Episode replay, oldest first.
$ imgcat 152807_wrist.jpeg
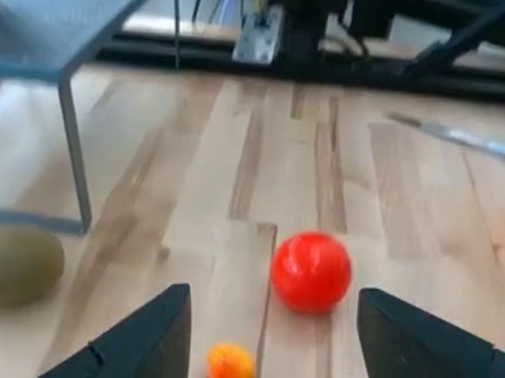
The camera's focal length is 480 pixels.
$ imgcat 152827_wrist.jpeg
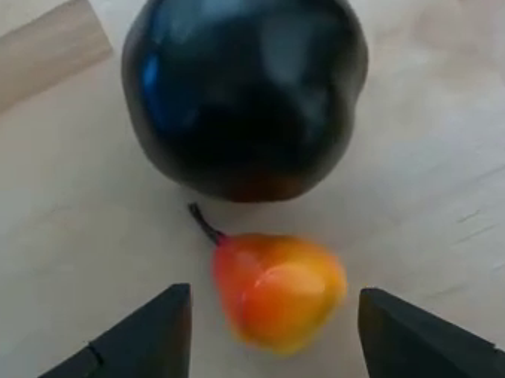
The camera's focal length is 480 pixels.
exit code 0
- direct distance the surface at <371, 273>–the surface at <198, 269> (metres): 0.049
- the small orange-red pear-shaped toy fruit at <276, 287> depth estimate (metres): 0.112
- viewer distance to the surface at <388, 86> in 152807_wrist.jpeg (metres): 0.614
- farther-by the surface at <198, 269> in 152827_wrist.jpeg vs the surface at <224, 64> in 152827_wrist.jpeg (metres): 0.044
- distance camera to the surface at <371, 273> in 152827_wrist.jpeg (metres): 0.137
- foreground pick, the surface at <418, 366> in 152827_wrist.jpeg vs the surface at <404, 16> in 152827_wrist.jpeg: surface at <418, 366> in 152827_wrist.jpeg
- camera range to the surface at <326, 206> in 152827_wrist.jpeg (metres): 0.139
